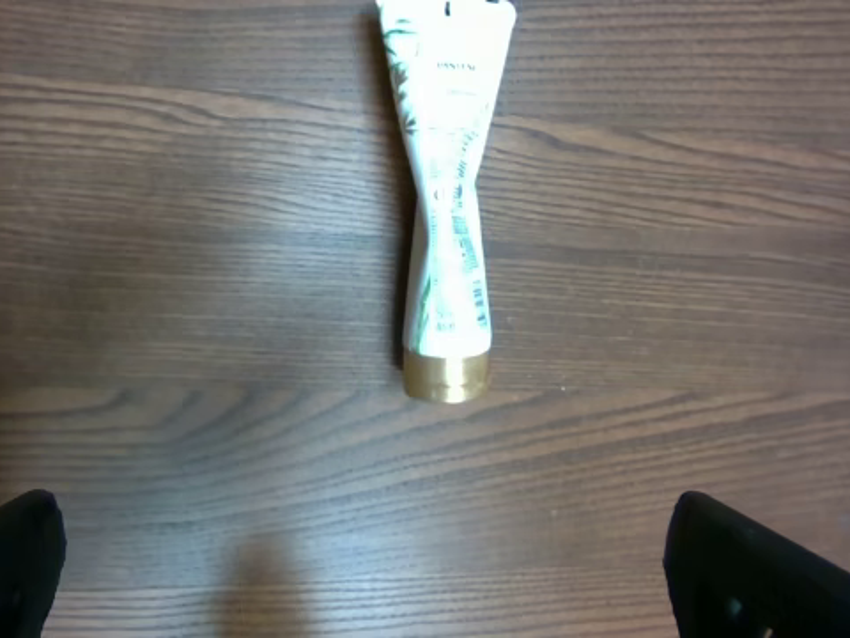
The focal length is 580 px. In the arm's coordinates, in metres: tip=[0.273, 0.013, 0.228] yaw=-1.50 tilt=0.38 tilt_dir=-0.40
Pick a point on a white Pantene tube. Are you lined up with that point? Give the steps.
White Pantene tube: at (445, 36)
Where the gripper would land: (279, 329)
Offset right in the picture ≈ 0.081 m
Offset up in the picture ≈ 0.151 m
Picture right, in the arm's axes = (cos(yaw), sin(yaw)) = (cos(-1.50), sin(-1.50)) = (0.071, -0.997)
Picture up, in the arm's axes = (-sin(yaw), cos(yaw)) = (0.997, 0.071)
Move = offset right * picture right + offset up * picture up = 0.081 * (0.071, -0.997) + 0.151 * (0.997, 0.071) = (0.156, -0.070) m
Target = tip + move = (0.273, 0.013) + (0.156, -0.070) = (0.429, -0.057) m
Distance to move = sqrt(0.156^2 + (-0.070)^2) = 0.171 m
Lined up (within 0.02 m)? 0.171 >= 0.02, so no
